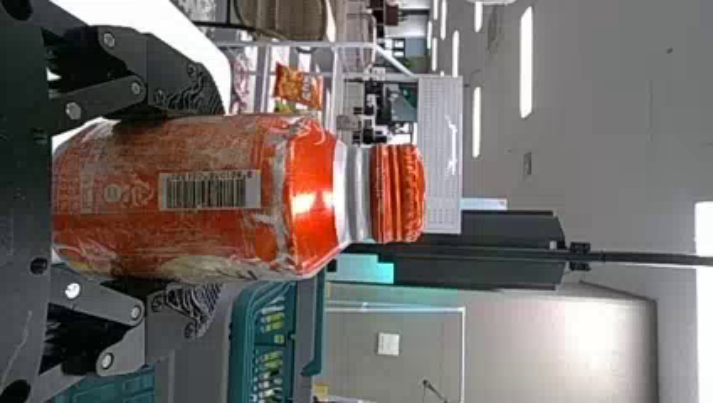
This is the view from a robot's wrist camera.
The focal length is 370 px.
point (644, 101) distance from the orange bottle seen at (227, 197) (centimeters) = 301
